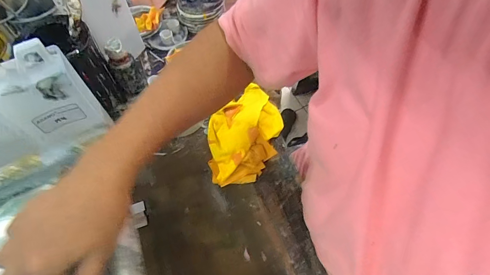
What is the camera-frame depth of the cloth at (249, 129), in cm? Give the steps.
Edges: (250, 83), (250, 183)
Actual size across the line of sight ~ 17.3 cm
Size in pixels = 183 - 83 = 100 px
Focal length ~ 300 px
Distance from the camera = focal length * actual size / size in pixels = 300 * 17.3 / 100 = 51.9 cm
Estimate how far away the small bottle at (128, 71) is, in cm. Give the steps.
Edges: (107, 40), (142, 90)
Actual size across the line of sight ~ 11.0 cm
Size in pixels = sqrt((142 - 107)**2 + (90 - 40)**2) = 61 px
Distance from the camera = focal length * actual size / size in pixels = 300 * 11.0 / 61 = 54.1 cm
